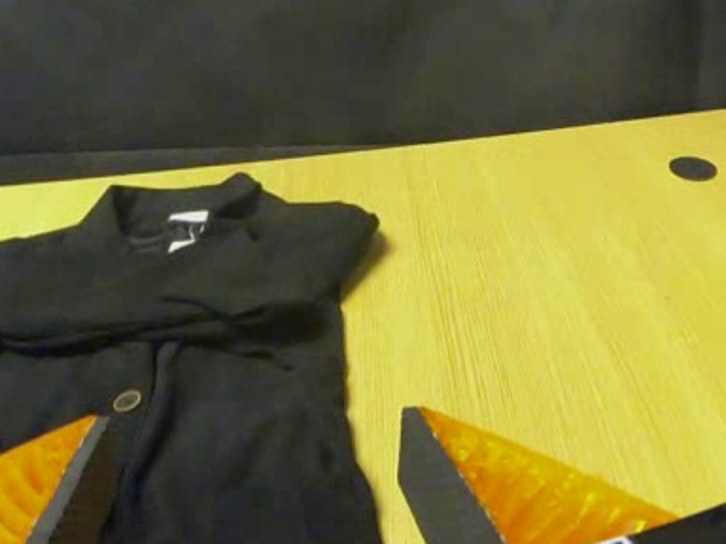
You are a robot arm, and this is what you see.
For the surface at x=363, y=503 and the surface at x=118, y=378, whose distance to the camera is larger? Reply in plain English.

Out of the surface at x=363, y=503 and the surface at x=118, y=378, the one further from the camera is the surface at x=118, y=378.

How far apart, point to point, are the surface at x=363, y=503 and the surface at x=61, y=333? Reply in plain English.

The direct distance between the surface at x=363, y=503 and the surface at x=61, y=333 works out to 249 millimetres.

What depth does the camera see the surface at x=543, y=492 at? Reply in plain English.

The surface at x=543, y=492 is at a depth of 115 millimetres.

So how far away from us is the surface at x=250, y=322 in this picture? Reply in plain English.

The depth of the surface at x=250, y=322 is 396 millimetres.

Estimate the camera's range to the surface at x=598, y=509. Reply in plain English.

The surface at x=598, y=509 is at a depth of 107 millimetres.

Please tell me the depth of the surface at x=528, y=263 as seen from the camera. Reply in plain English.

The surface at x=528, y=263 sits 475 millimetres from the camera.

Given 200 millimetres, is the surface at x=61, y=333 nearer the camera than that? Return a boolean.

false

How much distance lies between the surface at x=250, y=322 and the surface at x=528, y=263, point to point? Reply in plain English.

The direct distance between the surface at x=250, y=322 and the surface at x=528, y=263 works out to 220 millimetres.

